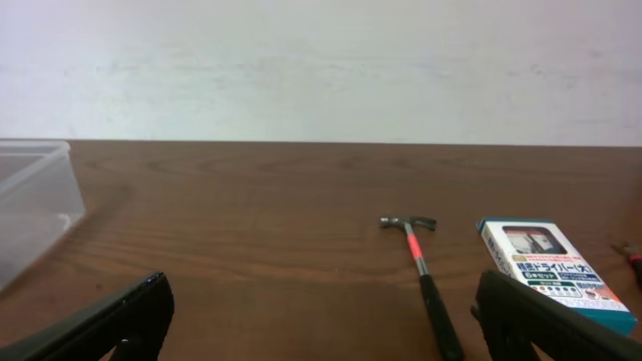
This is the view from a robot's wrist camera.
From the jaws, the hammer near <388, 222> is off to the right as seen in the photo.
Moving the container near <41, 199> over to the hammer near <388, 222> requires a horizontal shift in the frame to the right.
